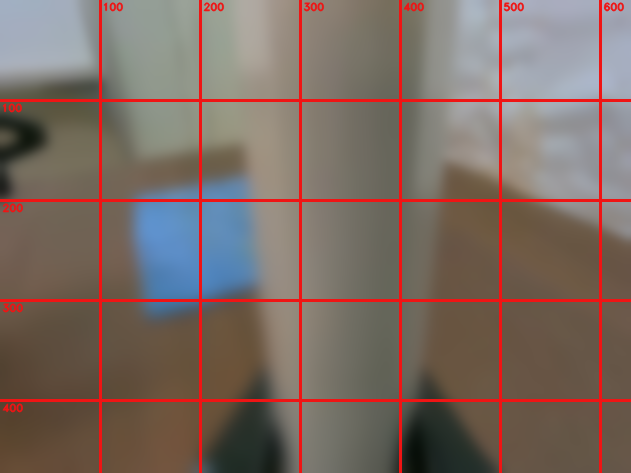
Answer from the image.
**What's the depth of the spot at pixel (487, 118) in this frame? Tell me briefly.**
Estimated at 608 mm.

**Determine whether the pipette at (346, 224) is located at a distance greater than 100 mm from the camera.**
no

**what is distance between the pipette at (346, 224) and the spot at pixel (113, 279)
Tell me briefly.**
It comes to 444 mm.

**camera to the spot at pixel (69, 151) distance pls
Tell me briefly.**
1321 mm.

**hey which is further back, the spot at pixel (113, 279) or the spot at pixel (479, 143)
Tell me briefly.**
the spot at pixel (479, 143)

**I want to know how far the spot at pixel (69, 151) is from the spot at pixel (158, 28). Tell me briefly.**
Best guess: 453 mm.

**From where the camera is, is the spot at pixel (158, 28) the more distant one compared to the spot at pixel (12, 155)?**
yes

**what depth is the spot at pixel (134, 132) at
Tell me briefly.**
I'd say 1391 mm.

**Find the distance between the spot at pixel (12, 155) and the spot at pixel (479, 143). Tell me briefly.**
Just about 565 mm.

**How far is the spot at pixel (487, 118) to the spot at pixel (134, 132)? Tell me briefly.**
Roughly 1141 mm in a straight line.

